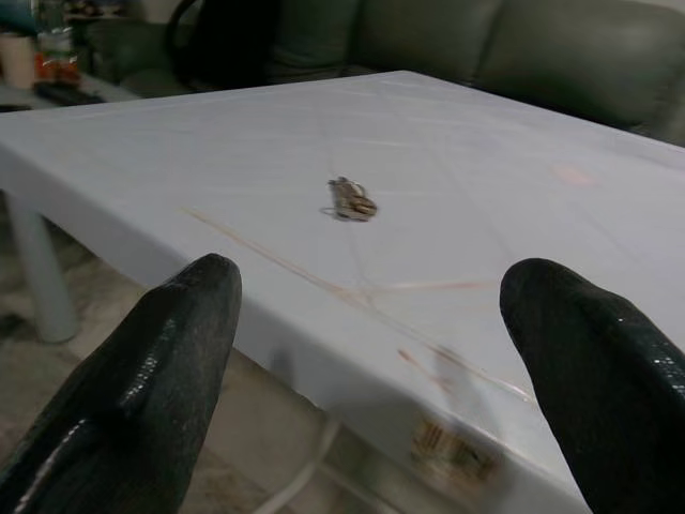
- How far off is pixel (370, 410) from whoever took this picture, in meters? Answer in a sentence.
- Pixel (370, 410) has a depth from the camera of 0.187 m.
- Is pixel (326, 366) further away from the camera than pixel (446, 180)?
- No.
- Depth of pixel (438, 196) minus depth of pixel (269, 268), in meters? Answer in a sentence.
- Depth-wise, pixel (438, 196) exceeds pixel (269, 268) by 0.119 m.
- Give the 3D distance separating pixel (268, 438) and pixel (269, 268). Report lengths in meters. Answer in a sentence.
- The distance separating pixel (268, 438) and pixel (269, 268) is roughly 0.791 m.
- Please report the distance between the lens and pixel (115, 267). Report lengths in meters. Answer in a sentence.
- Along the camera's viewing axis, pixel (115, 267) is 0.262 m out.
- distance from pixel (370, 410) to pixel (438, 196), in meters? Answer in a sentence.
- The direct distance between pixel (370, 410) and pixel (438, 196) works out to 0.211 m.
- How far is pixel (326, 366) located from pixel (446, 180), in meters? Answer in a sentence.
- The distance from pixel (326, 366) to pixel (446, 180) is 0.249 m.
